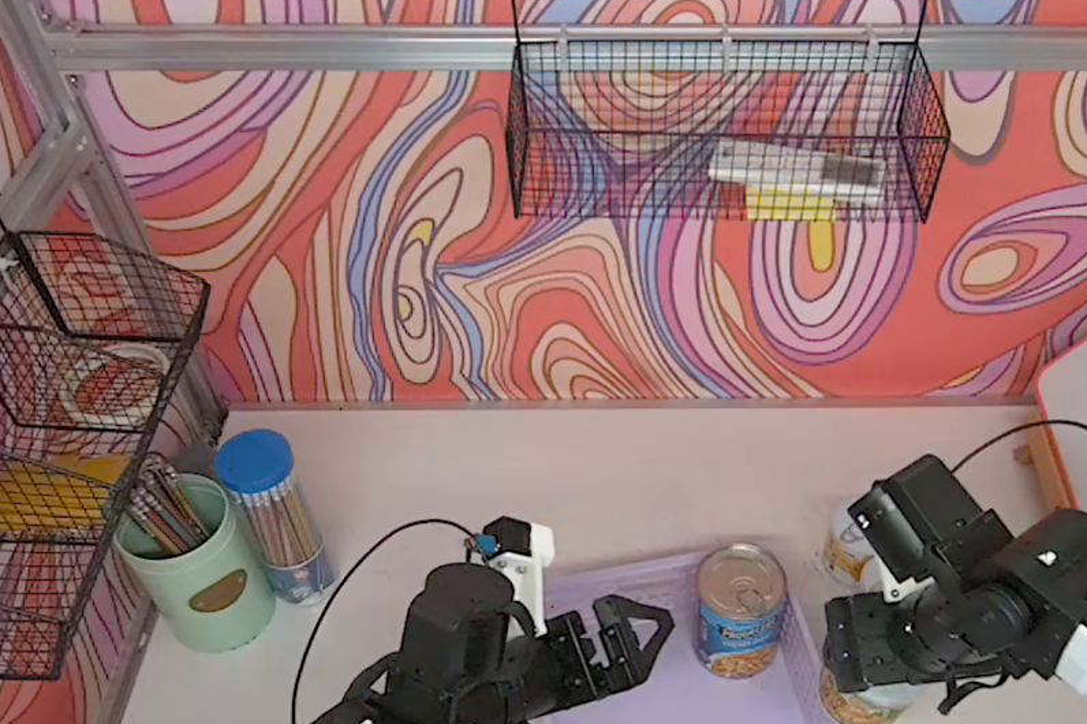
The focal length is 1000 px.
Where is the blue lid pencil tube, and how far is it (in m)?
(258, 469), 0.906 m
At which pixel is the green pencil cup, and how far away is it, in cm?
(183, 543), 93.8 cm
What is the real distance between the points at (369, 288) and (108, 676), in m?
0.500
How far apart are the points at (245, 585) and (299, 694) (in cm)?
38.2
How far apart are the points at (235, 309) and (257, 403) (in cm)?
14.3
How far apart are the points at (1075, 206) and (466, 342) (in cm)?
69.1
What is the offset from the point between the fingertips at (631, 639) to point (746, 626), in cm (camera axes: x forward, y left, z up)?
11.0, -10.4, -0.3
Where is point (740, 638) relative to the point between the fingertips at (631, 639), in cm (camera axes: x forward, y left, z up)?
12.0, -10.0, -1.6
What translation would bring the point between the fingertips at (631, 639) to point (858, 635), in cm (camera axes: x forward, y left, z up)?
-10.8, -15.9, 1.8
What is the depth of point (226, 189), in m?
1.034
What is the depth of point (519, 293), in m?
1.143
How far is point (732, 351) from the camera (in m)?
1.214
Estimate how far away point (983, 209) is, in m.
1.065
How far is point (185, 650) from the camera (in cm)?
101.5
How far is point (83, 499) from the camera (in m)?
0.731
